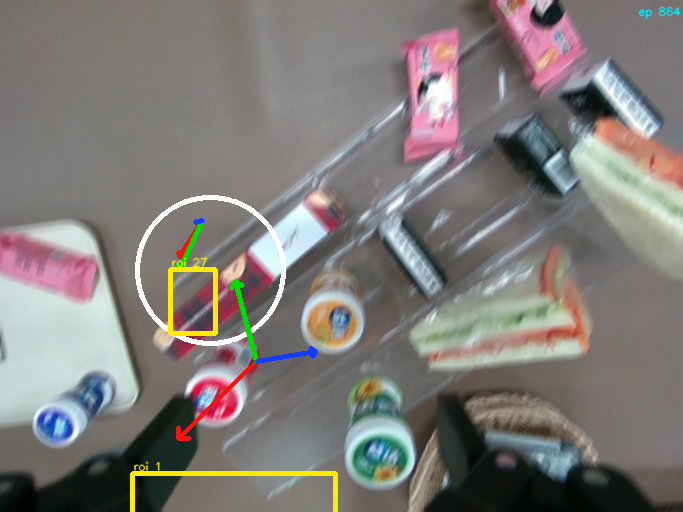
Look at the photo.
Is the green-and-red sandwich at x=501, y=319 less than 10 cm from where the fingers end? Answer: No.
